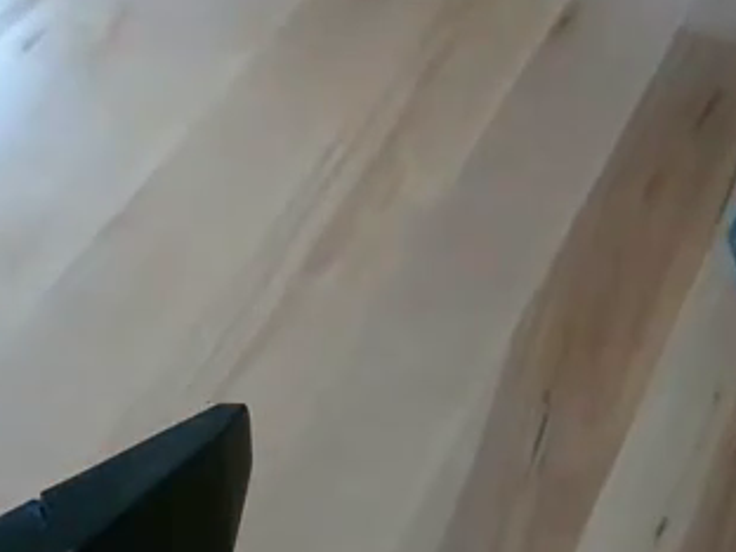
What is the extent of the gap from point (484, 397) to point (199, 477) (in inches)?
5.85

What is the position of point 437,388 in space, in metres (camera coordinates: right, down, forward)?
(0.021, 0.034, 0.229)

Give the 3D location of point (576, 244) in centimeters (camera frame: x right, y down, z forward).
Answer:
(7.0, -1.1, 25.1)

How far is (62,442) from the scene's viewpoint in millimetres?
227

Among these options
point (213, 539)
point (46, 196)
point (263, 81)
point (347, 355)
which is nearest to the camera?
point (213, 539)

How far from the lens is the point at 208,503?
0.092 metres

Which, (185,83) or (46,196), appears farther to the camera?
(185,83)

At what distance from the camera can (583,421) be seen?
222mm

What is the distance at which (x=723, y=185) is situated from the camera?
0.852 ft

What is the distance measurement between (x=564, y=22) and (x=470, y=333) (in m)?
0.141

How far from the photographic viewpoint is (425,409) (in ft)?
0.742

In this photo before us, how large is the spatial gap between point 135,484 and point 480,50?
0.818ft

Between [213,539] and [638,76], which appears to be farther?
[638,76]

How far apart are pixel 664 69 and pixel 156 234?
0.196 meters

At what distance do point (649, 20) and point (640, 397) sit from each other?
0.160 m

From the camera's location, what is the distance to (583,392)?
226 mm

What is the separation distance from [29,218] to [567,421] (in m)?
0.187

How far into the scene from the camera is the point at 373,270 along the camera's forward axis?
250mm

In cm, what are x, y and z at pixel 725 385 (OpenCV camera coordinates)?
(11.0, 3.4, 22.5)

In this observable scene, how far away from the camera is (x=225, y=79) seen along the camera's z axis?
0.957 feet

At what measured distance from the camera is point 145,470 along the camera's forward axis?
83 mm

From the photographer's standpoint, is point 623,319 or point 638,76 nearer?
point 623,319

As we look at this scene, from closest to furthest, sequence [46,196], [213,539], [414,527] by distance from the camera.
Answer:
[213,539] < [414,527] < [46,196]
